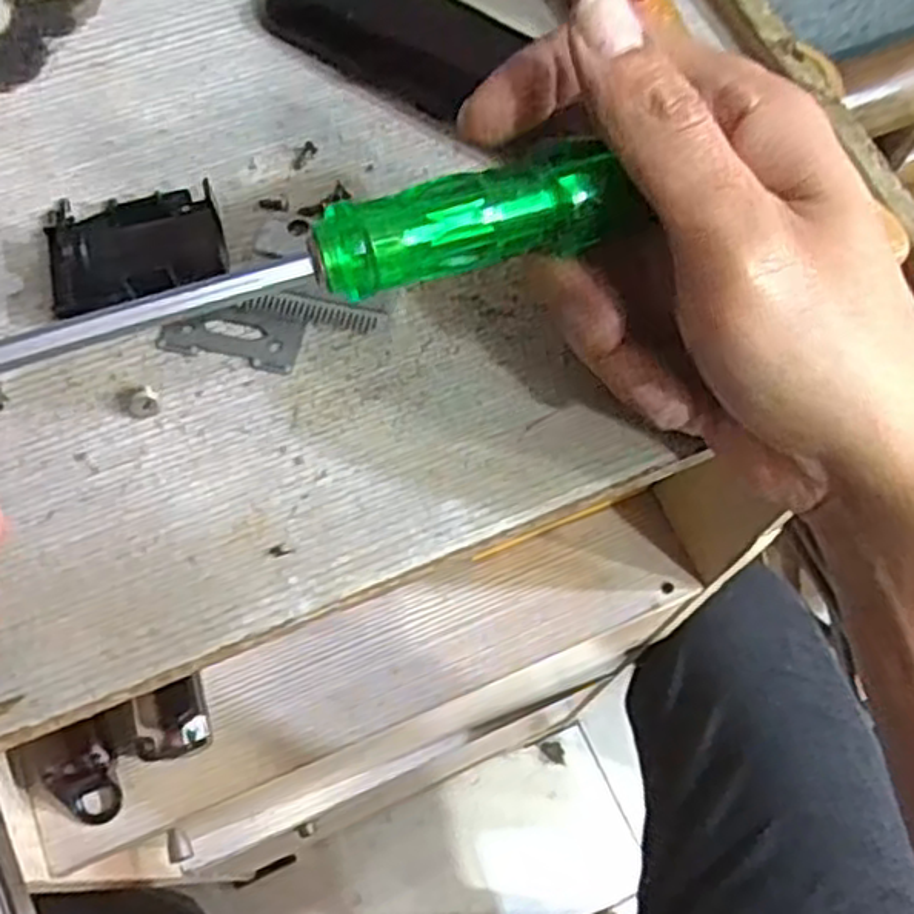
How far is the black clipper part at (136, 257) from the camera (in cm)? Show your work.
Endpoints: (48, 262), (224, 236)
True span ~ 5.4 cm
Span in pixels = sqrt((224 - 48)**2 + (262 - 236)**2) = 178 px
Focal length ~ 960 px
Depth = focal length * true span / span in pixels = 960 * 5.4 / 178 = 29.1 cm
